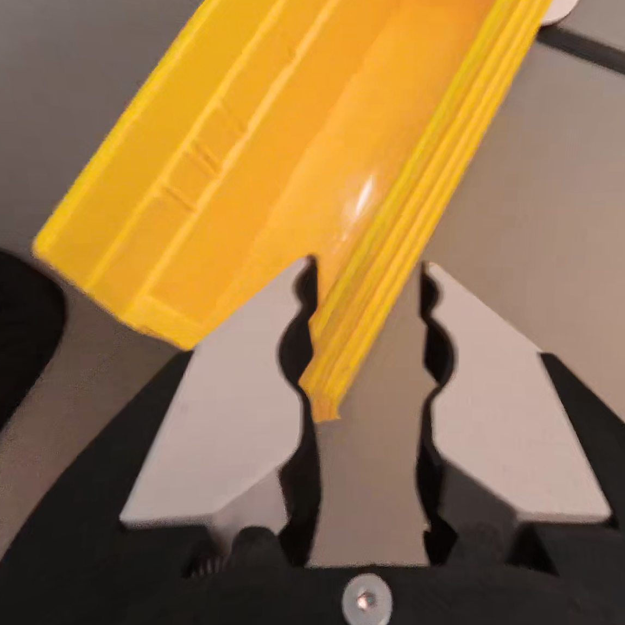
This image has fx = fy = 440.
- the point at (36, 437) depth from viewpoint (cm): 35.3
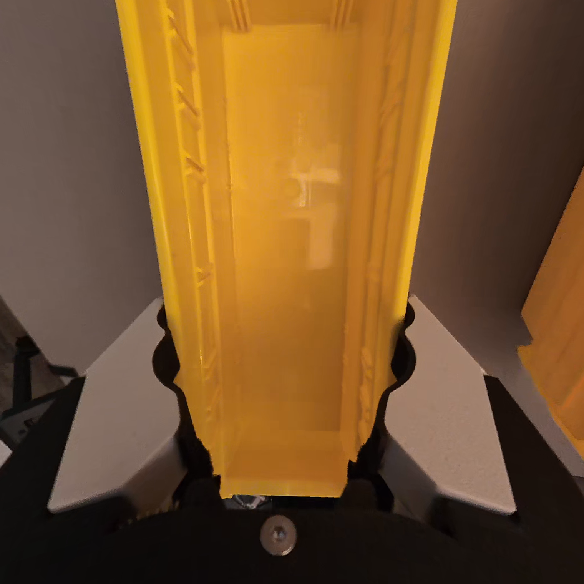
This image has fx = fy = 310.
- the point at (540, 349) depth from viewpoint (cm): 23.5
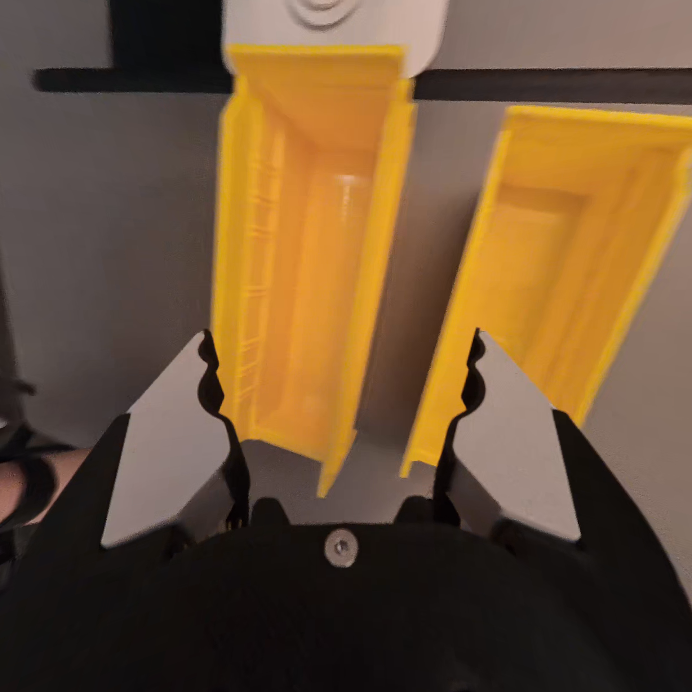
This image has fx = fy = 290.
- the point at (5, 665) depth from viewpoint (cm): 4.1
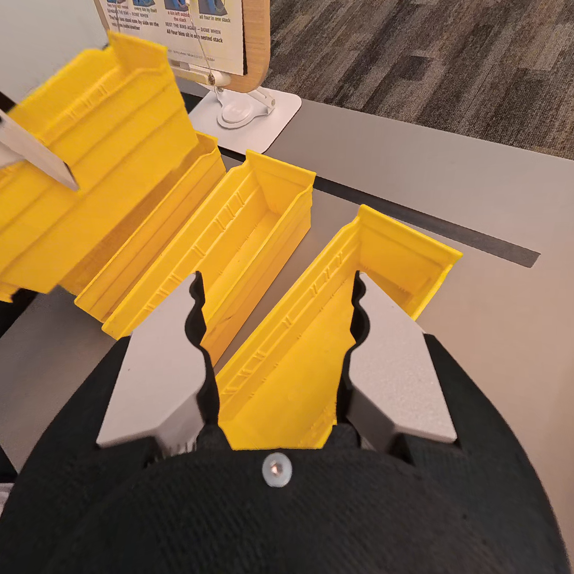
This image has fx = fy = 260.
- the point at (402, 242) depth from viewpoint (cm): 26.7
